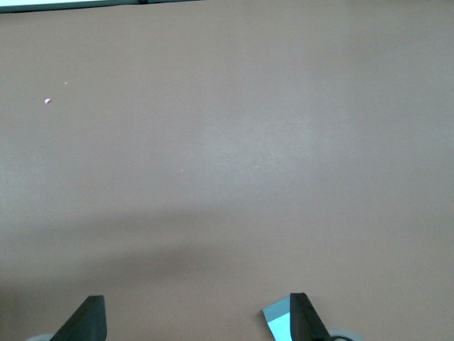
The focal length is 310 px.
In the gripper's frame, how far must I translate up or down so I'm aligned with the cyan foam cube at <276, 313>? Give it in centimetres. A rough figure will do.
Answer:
21 centimeters down
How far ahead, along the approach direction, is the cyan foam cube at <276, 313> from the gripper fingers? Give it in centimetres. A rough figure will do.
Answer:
Approximately 35 centimeters
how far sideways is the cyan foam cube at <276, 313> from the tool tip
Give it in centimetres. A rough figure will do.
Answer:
11 centimeters to the right
